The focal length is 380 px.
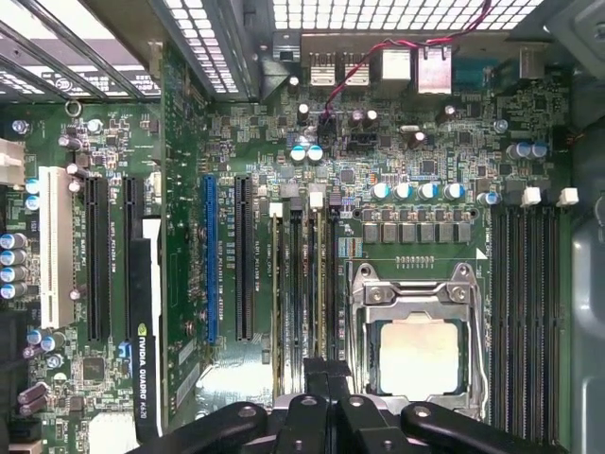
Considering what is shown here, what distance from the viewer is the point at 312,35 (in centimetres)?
17.4

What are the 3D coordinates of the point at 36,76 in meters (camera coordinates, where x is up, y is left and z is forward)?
(0.074, 0.126, 0.176)

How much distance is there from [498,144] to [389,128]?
0.207ft

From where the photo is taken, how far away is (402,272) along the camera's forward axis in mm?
212

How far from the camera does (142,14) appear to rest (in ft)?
0.40

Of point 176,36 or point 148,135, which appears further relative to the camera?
point 148,135

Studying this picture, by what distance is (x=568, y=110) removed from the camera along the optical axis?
0.21 m

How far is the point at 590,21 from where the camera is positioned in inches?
5.82

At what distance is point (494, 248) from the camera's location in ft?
0.69

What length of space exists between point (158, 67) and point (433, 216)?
0.512ft

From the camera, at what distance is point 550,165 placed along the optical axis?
21.2 cm

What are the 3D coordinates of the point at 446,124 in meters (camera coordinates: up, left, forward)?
(0.061, -0.083, 0.212)

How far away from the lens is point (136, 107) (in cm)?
20.9

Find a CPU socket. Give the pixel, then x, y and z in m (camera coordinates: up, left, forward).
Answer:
(416, 350), at (-0.065, -0.063, 0.205)

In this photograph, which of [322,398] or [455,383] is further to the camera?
[455,383]

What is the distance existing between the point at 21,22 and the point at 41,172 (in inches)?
3.31

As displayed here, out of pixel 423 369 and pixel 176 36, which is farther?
pixel 423 369

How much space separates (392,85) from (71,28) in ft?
0.47
